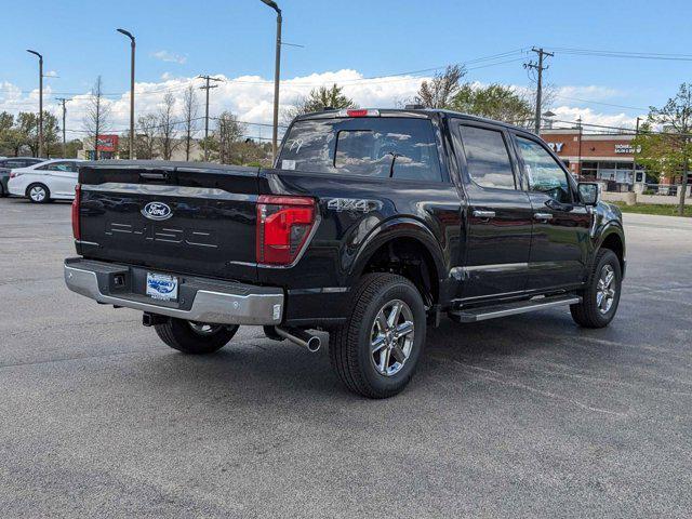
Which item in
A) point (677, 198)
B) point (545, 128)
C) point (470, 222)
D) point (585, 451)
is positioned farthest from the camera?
point (545, 128)

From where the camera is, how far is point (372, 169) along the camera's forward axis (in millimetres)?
5477

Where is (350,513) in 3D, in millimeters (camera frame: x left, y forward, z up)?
(-21, 3098, -1113)

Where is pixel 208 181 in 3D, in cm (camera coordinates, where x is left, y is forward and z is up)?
(82, 418, 46)

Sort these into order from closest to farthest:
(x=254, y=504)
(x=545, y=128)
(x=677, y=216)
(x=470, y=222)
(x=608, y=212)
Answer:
1. (x=254, y=504)
2. (x=470, y=222)
3. (x=608, y=212)
4. (x=677, y=216)
5. (x=545, y=128)

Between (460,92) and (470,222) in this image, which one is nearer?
(470,222)

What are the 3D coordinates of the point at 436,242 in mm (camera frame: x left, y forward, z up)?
(-634, 4957, 118)

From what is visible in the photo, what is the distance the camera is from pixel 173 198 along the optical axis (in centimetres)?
430

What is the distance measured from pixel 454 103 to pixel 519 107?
240 inches

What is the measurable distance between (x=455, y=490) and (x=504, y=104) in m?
52.7

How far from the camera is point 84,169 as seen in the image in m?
4.88

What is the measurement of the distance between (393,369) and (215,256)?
143cm

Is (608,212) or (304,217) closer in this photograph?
(304,217)

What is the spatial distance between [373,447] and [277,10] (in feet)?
67.6

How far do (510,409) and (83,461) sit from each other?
8.52 ft

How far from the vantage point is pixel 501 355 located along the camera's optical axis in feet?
19.9

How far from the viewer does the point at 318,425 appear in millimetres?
4168

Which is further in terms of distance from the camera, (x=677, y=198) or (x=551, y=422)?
(x=677, y=198)

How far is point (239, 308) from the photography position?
3.97m

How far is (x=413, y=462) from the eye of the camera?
3664 mm

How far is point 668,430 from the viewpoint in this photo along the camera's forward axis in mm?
4270

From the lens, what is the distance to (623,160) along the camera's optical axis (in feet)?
228

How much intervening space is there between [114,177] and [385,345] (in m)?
2.10
